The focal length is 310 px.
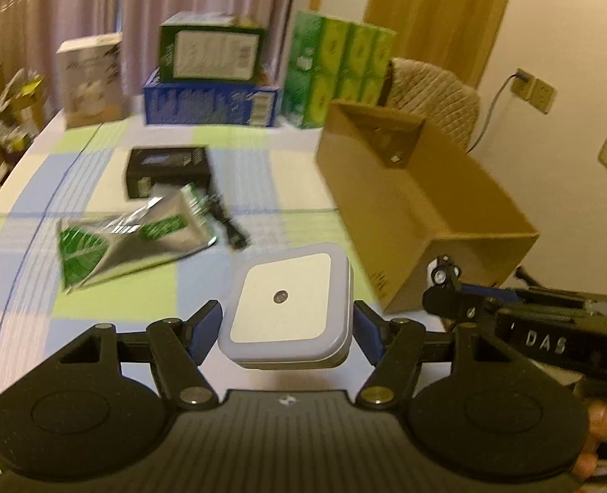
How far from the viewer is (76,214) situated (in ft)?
1.16

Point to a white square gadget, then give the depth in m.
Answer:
(287,305), 0.140 m

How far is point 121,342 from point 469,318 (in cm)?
17.7

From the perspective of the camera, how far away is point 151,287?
1.034 feet

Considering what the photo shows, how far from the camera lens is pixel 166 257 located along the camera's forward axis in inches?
13.24

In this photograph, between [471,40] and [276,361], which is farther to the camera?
[471,40]

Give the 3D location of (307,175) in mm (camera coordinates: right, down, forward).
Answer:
(8, -125, 536)

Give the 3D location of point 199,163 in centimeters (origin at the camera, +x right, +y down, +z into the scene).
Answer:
(-15.0, -12.0, 42.0)

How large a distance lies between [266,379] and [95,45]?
631 millimetres

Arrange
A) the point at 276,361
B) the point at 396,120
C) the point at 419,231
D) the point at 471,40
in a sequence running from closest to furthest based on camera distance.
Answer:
the point at 276,361 < the point at 419,231 < the point at 396,120 < the point at 471,40

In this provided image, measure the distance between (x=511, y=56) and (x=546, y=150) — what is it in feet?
1.11

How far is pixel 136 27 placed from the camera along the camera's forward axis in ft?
3.47

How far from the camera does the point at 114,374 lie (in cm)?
6.0

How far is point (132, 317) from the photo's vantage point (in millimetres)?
282

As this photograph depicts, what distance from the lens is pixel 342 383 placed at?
288mm

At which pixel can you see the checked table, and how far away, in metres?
[138,292], 0.304 metres

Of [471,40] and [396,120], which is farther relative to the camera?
[471,40]

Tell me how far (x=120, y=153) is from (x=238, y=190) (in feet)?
0.78

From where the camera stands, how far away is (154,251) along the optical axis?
324mm
